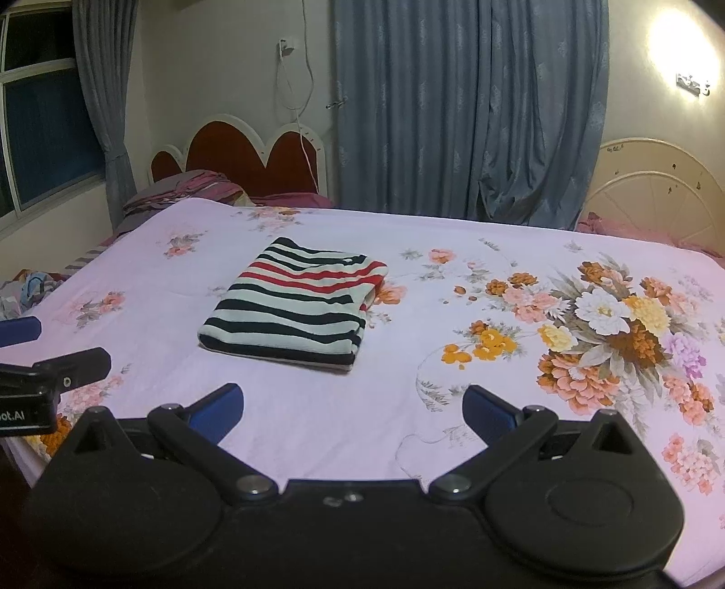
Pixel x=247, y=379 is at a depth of 0.386 metres.
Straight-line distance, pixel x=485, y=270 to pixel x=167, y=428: 0.608 metres.
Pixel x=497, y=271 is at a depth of 0.595 metres.
